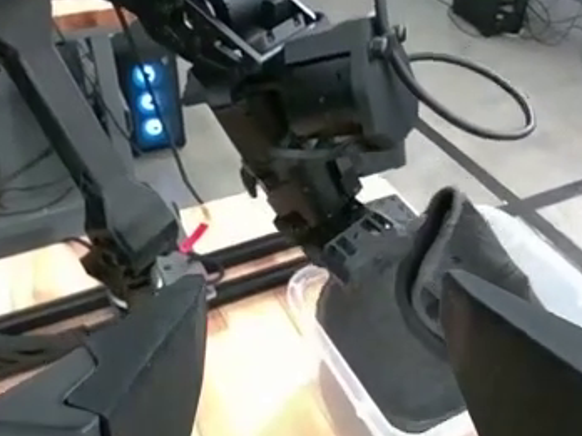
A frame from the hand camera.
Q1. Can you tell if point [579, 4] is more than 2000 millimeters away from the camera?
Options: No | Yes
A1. Yes

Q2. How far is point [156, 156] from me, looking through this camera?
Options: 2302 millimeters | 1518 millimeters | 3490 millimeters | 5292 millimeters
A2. 2302 millimeters

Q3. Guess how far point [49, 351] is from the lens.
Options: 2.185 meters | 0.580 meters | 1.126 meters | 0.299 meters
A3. 0.580 meters

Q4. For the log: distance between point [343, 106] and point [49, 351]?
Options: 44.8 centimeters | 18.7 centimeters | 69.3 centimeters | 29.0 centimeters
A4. 44.8 centimeters

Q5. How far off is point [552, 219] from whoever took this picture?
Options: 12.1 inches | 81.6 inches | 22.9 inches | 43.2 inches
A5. 81.6 inches

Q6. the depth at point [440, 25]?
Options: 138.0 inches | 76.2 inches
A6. 138.0 inches

